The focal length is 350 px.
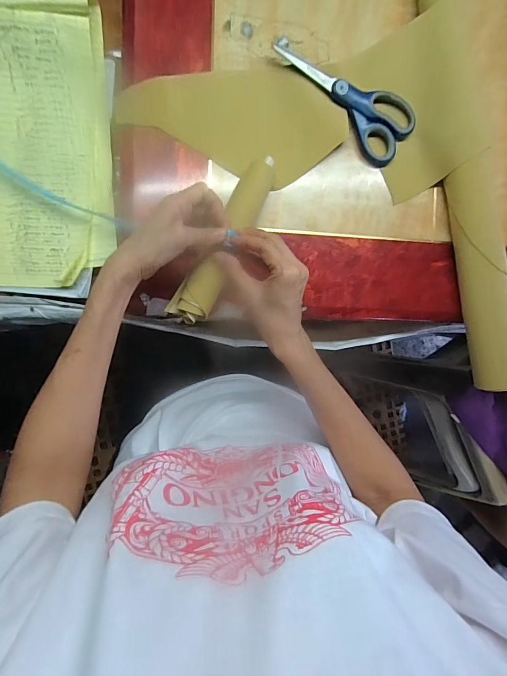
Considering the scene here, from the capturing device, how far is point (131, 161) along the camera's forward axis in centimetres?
40.9

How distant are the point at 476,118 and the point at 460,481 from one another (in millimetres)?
791

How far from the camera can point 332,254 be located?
44.2cm

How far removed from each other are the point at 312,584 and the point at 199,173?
1.348 ft

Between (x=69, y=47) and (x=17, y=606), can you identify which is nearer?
(x=17, y=606)

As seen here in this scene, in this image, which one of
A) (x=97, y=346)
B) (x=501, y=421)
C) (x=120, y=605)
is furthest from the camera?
(x=501, y=421)

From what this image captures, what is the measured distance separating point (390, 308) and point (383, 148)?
0.199 metres

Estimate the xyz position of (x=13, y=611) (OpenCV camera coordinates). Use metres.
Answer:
(-0.132, 0.150, 0.194)

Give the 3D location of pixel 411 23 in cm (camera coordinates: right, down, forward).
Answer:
(19.7, -39.2, 43.8)

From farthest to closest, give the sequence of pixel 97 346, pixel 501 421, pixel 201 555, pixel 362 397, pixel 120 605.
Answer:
pixel 362 397 > pixel 501 421 > pixel 97 346 > pixel 201 555 > pixel 120 605

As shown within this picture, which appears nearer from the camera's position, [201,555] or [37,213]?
[201,555]

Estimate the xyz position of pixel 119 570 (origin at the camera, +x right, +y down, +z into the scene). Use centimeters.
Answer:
(-7.8, 13.6, 20.5)

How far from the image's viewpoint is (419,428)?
1229mm

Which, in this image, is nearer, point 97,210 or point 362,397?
point 97,210

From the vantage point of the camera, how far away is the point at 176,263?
41.7 cm

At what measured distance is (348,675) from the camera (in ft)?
0.545

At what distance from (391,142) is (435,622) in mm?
473

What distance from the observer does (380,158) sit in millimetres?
442

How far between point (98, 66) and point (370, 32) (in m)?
0.339

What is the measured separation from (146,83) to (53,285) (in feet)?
0.840

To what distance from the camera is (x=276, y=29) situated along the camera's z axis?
0.427 metres

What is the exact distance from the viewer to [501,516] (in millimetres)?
1047

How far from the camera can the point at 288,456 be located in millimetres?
324
